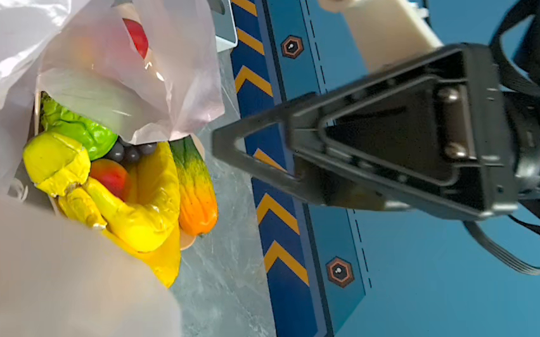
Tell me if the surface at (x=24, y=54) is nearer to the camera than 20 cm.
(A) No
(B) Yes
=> (B) Yes
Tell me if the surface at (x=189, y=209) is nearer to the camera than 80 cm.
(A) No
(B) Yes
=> (B) Yes
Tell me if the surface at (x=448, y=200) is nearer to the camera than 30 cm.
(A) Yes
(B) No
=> (A) Yes
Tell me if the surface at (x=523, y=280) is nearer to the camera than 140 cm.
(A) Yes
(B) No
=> (A) Yes
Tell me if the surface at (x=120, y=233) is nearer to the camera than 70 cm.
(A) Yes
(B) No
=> (A) Yes
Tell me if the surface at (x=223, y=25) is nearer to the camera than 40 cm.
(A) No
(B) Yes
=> (A) No
